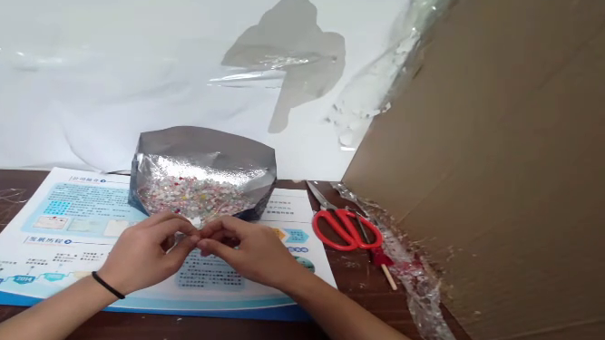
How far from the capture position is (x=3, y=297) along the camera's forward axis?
20.3cm

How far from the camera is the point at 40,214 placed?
1.012 feet

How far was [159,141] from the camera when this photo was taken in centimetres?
41.2

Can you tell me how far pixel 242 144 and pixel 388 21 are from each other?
23.2cm

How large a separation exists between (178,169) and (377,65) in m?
0.32

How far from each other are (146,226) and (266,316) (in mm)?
180

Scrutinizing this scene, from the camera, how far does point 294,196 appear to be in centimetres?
50.0

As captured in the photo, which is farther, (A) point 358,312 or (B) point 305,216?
(B) point 305,216

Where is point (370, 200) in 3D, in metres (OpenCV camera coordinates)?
(0.103, 0.065, 0.504)

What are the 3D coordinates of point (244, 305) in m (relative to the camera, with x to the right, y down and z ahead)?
(-0.055, 0.187, 0.272)

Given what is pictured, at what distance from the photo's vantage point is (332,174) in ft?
1.85

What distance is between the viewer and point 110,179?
417mm

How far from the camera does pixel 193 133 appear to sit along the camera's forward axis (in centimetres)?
42.7

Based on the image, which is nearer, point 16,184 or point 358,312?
point 358,312

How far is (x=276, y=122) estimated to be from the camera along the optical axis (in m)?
0.45

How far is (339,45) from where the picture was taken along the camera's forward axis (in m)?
0.40

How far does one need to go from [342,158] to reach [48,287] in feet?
1.60

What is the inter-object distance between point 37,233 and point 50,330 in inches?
7.43

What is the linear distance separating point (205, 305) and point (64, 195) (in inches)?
11.84

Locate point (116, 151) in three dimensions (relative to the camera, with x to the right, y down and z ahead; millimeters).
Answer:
(-268, -43, 389)
